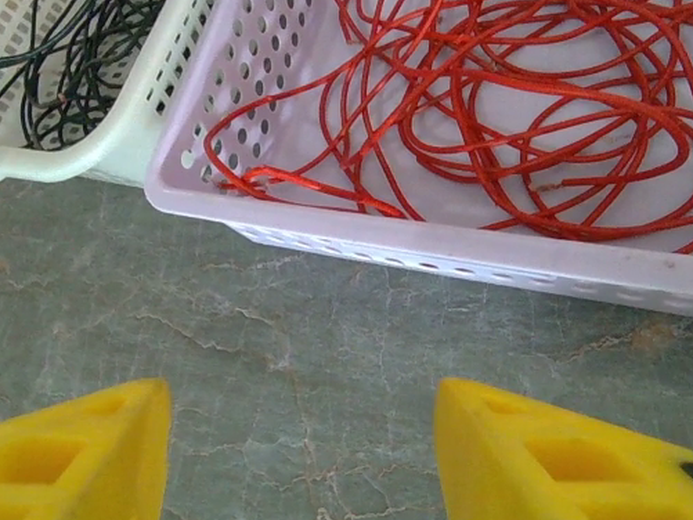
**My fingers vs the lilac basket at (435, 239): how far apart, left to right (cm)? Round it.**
Right: 4 cm

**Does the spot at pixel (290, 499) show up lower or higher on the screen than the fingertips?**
Lower

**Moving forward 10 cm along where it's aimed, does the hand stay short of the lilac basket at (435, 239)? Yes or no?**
No

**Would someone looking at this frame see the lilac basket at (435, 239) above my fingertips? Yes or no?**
Yes

